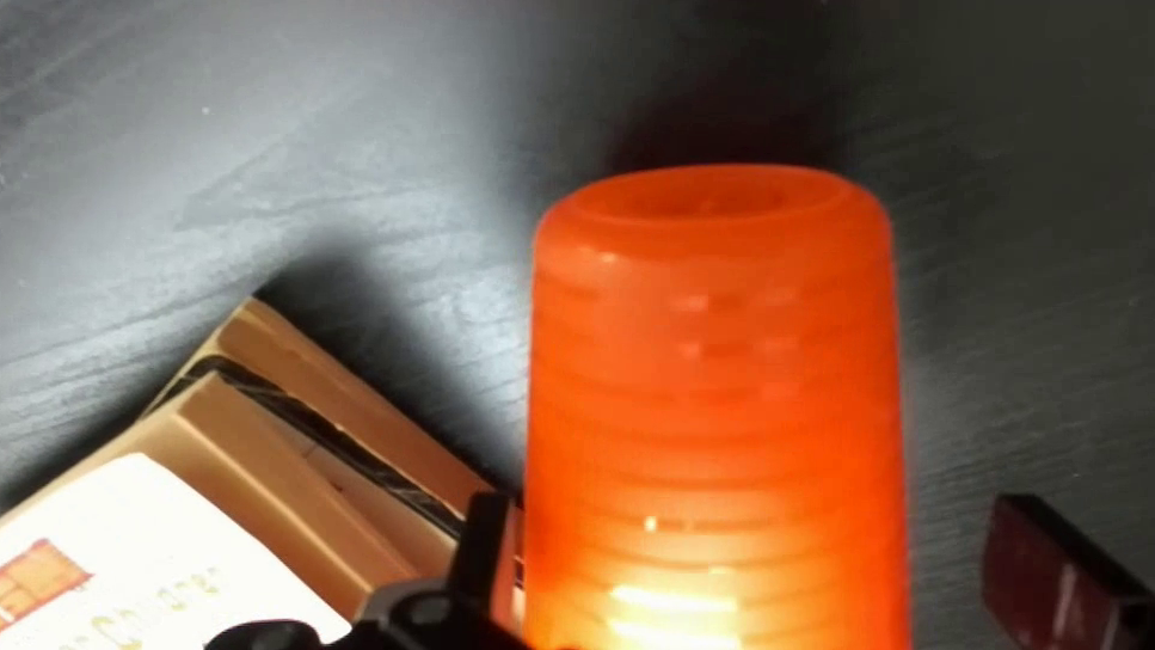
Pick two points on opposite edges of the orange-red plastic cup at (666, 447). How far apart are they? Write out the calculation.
Physical size ≈ 6.2 cm
Endpoints: (528, 452), (900, 440)
Size in pixels = √((900 − 528)² + (452 − 440)²) = 372 px
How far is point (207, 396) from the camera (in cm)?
16.1
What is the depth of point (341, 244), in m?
0.182
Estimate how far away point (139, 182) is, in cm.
17.7
